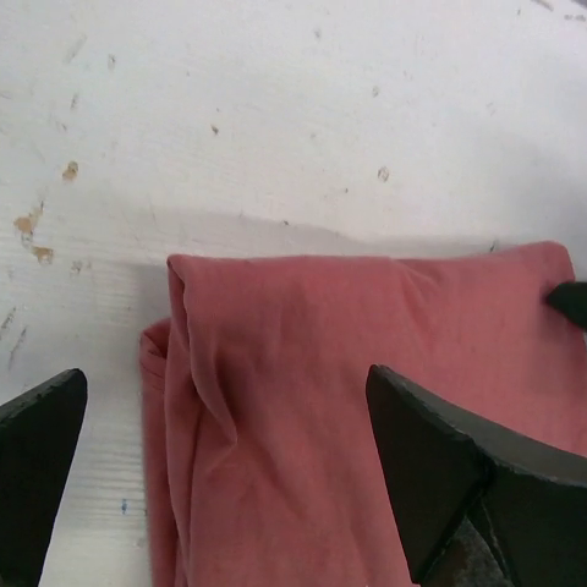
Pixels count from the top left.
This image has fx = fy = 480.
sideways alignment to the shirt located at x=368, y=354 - 5.7 cm to the right
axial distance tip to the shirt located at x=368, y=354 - 3.7 cm
